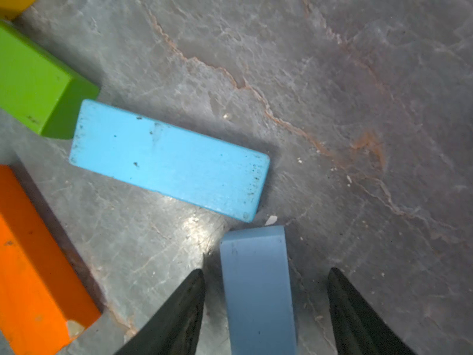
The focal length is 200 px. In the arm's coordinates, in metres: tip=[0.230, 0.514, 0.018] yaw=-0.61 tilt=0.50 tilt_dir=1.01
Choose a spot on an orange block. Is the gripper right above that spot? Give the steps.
Orange block: at (41, 306)
Spot straight below the gripper: (267, 285)
Error right in the picture ≈ -0.102 m
Error up in the picture ≈ -0.008 m
Picture right, in the arm's axes = (cos(yaw), sin(yaw)) = (cos(-0.61), sin(-0.61)) = (0.820, -0.573)
Picture up, in the arm's axes = (-sin(yaw), cos(yaw)) = (0.573, 0.820)
Move = error right · picture right + error up · picture up = -0.102 · (0.820, -0.573) + (-0.008) · (0.573, 0.820) = (-0.088, 0.052) m
Goal = tip + move = (0.230, 0.514) + (-0.088, 0.052) = (0.142, 0.566) m
Length of the move = √((-0.088)² + 0.052²) = 0.102 m
Lined up (within 0.02 m)? 0.102 ≥ 0.02, so no
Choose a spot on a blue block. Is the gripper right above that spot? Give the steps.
Blue block: at (210, 173)
Spot straight below the gripper: (267, 285)
Error right in the picture ≈ -0.025 m
Error up in the picture ≈ 0.050 m
Picture right, in the arm's axes = (cos(yaw), sin(yaw)) = (cos(-0.61), sin(-0.61)) = (0.820, -0.573)
Picture up, in the arm's axes = (-sin(yaw), cos(yaw)) = (0.573, 0.820)
Move = error right · picture right + error up · picture up = -0.025 · (0.820, -0.573) + 0.050 · (0.573, 0.820) = (0.008, 0.055) m
Goal = tip + move = (0.230, 0.514) + (0.008, 0.055) = (0.238, 0.569) m
Length of the move = √(0.008² + 0.055²) = 0.056 m
Lined up (within 0.02 m)? 0.056 ≥ 0.02, so no
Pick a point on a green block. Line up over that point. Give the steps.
Green block: at (35, 88)
Spot straight below the gripper: (267, 285)
Error right in the picture ≈ -0.104 m
Error up in the picture ≈ 0.084 m
Picture right, in the arm's axes = (cos(yaw), sin(yaw)) = (cos(-0.61), sin(-0.61)) = (0.820, -0.573)
Picture up, in the arm's axes = (-sin(yaw), cos(yaw)) = (0.573, 0.820)
Move = error right · picture right + error up · picture up = -0.104 · (0.820, -0.573) + 0.084 · (0.573, 0.820) = (-0.037, 0.128) m
Goal = tip + move = (0.230, 0.514) + (-0.037, 0.128) = (0.193, 0.642) m
Length of the move = √((-0.037)² + 0.128²) = 0.133 m
Lined up already (within 0.02 m)? 0.133 ≥ 0.02, so no
